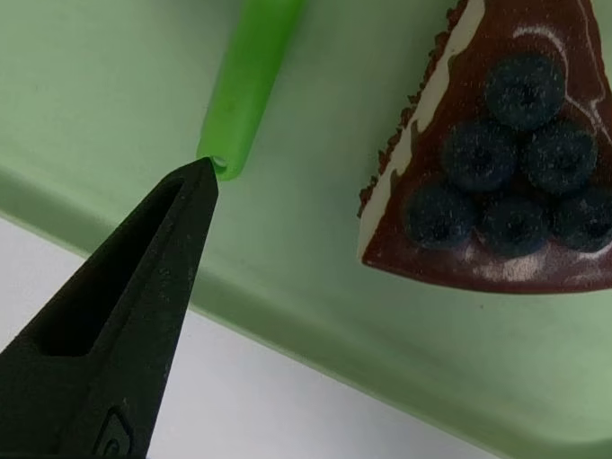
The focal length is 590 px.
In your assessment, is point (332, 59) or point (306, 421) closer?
point (332, 59)

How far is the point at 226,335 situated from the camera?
0.218 meters

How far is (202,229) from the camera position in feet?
0.389

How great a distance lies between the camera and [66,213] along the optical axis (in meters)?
0.201

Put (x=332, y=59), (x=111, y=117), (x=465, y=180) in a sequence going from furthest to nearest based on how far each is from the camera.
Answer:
(x=111, y=117), (x=332, y=59), (x=465, y=180)

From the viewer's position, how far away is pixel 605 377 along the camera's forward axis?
0.646 feet

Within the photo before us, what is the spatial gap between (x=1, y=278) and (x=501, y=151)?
187 millimetres

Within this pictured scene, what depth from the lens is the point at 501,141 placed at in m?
0.113

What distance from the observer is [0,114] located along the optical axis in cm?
19.0

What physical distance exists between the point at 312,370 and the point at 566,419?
0.318 feet

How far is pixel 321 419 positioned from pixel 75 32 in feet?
0.521

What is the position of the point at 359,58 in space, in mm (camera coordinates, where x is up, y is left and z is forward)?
(48, -15, 160)

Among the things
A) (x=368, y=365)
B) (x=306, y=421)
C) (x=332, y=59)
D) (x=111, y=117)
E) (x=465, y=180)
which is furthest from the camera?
(x=306, y=421)

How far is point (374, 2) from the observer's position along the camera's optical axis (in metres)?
0.152

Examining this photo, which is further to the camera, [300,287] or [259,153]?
[300,287]

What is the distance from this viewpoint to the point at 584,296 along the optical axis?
0.183 meters

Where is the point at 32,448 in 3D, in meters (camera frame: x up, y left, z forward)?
(-0.023, 0.028, 0.066)

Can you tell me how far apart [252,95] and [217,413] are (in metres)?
0.135

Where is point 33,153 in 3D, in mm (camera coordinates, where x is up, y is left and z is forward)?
(24, 85, 195)

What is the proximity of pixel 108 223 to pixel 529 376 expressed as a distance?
155 millimetres

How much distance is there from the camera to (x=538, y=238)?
12.0cm

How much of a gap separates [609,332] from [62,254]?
190 millimetres

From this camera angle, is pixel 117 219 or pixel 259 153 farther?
pixel 117 219
